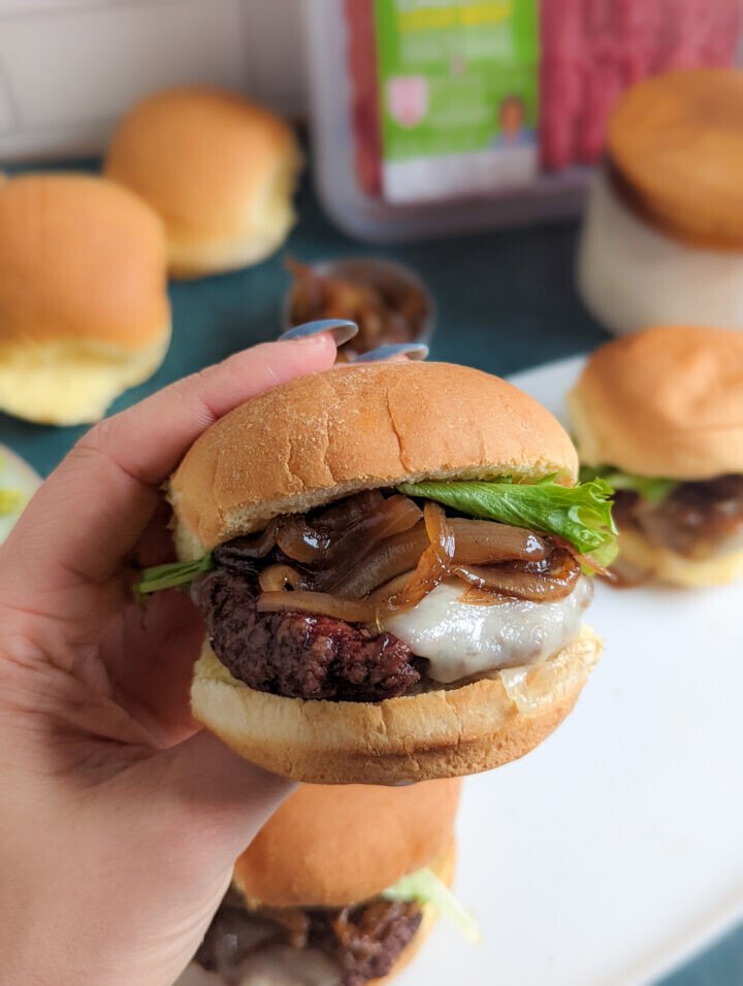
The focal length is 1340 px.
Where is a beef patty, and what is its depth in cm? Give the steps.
Location: (301, 647)
Edges: (202, 612), (413, 688)
Span in pixels = √((413 − 202)² + (688 − 612)²) = 224 px
Actual span ≈ 4.3 cm
Depth = focal length × actual span ÷ span in pixels = 1340 × 4.3 ÷ 224 = 25.7 cm
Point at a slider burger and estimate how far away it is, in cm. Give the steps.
Location: (386, 573)
Edges: (142, 590), (609, 512)
Span in pixels = √((609 − 142)² + (590 − 512)²) = 473 px
Actual span ≈ 9.2 cm
Depth = focal length × actual span ÷ span in pixels = 1340 × 9.2 ÷ 473 = 26.1 cm
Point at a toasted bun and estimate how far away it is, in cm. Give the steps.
Location: (359, 442)
Edges: (173, 480), (548, 412)
Span in pixels = √((548 − 173)² + (480 − 412)²) = 381 px
Actual span ≈ 7.4 cm
Depth = focal length × actual span ÷ span in pixels = 1340 × 7.4 ÷ 381 = 26.0 cm
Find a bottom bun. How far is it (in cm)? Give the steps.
Location: (395, 722)
Edges: (200, 722), (572, 707)
Span in pixels = √((572 − 200)² + (722 − 707)²) = 372 px
Actual span ≈ 7.1 cm
Depth = focal length × actual span ÷ span in pixels = 1340 × 7.1 ÷ 372 = 25.6 cm
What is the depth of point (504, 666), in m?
0.264
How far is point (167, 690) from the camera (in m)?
0.335
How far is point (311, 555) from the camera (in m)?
0.265
